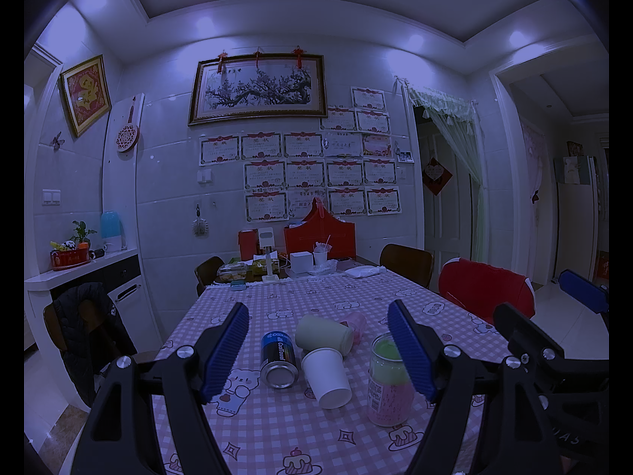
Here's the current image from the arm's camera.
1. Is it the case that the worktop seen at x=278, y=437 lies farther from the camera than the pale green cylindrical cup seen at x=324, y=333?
no
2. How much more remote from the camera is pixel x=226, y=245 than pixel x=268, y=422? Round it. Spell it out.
one hundred nineteen centimetres
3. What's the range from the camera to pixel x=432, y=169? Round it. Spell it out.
two hundred thirty-two centimetres
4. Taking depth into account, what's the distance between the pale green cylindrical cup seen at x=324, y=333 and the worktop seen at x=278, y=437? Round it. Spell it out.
twenty-three centimetres
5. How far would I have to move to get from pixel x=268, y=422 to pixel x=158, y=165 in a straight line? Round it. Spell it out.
one hundred sixty-six centimetres
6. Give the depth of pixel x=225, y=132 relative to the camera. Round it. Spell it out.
one hundred thirty-eight centimetres
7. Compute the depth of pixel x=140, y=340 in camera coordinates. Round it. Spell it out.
one hundred twelve centimetres
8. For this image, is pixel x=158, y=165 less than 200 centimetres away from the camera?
yes
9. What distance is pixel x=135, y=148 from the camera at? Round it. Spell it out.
one hundred twenty-one centimetres
